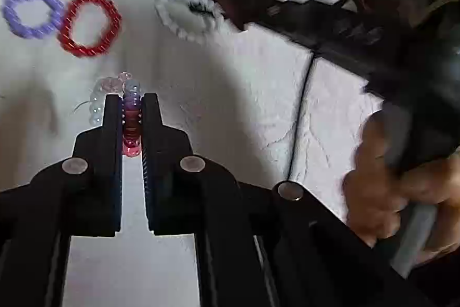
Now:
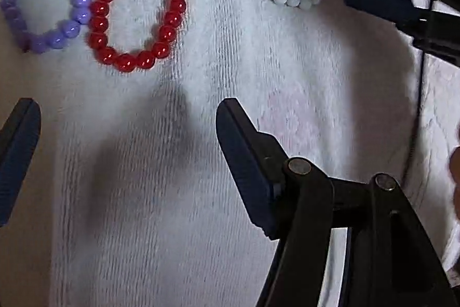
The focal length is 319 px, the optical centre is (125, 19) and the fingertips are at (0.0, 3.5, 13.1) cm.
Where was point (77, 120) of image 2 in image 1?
[45, 81]
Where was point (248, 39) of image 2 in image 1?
[157, 53]
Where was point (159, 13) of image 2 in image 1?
[103, 29]
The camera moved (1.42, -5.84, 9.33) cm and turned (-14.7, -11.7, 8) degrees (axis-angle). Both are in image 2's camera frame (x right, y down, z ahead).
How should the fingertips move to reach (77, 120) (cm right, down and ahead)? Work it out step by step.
Match in image 1: (45, 81)
Lens distortion: small
Without the rotation = (45, 81) rotated by (14.7, 11.7, -8) degrees = (116, 3)
Disparity in y = 3 - 120 = -117 px
Pixels from centre = 3 - 19 = -16 px
Depth = (focal length * move down - pixels from centre * move ahead) / disparity = (319 * (-5.84) - (-16) * 9.33) / (-117) = (-1862.96 - (-149.28)) / (-117) = -1713.68 / (-117) = 14.6 cm
Right of the camera ~ -2.3 cm
Down from the camera ~ 4.9 cm
From the fingertips = (right, down, depth) - fingertips = (-2.3, 4.9, 14.6) - (0.0, 3.5, 13.1) = (-2.3, 1.4, 1.5) cm
If I closed now, would that point be between the fingertips? maybe
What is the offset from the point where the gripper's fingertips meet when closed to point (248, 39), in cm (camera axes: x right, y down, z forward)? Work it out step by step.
Match in image 1: (157, 53)
Lens distortion: small
Without the rotation = (157, 53) rotated by (14.7, 11.7, -8) degrees = (225, -40)
Disparity in y = -40 - 39 = -79 px
Pixels from centre = -40 - 19 = -59 px
Depth = (focal length * move down - pixels from centre * move ahead) / disparity = (319 * (-5.84) - (-59) * 9.33) / (-79) = (-1862.96 - (-550.47)) / (-79) = -1312.49 / (-79) = 16.6 cm
Right of the camera ~ 6.8 cm
Down from the camera ~ 1.1 cm
From the fingertips = (right, down, depth) - fingertips = (6.8, 1.1, 16.6) - (0.0, 3.5, 13.1) = (6.8, -2.4, 3.5) cm
If I closed now, would that point be between the fingertips? no
